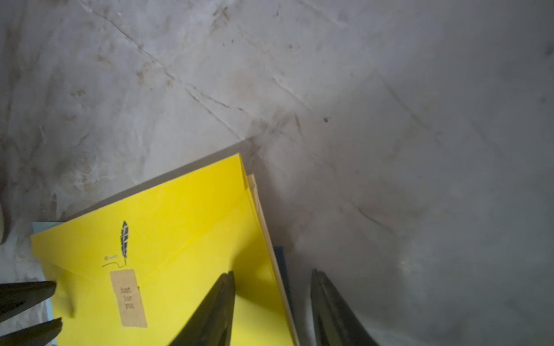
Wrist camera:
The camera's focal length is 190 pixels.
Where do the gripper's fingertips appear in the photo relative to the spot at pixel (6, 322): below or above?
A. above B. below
A
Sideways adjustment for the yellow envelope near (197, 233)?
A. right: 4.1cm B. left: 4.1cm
B
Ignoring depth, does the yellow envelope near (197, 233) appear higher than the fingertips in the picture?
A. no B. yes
B
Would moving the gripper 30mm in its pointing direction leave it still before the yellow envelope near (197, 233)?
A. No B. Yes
A
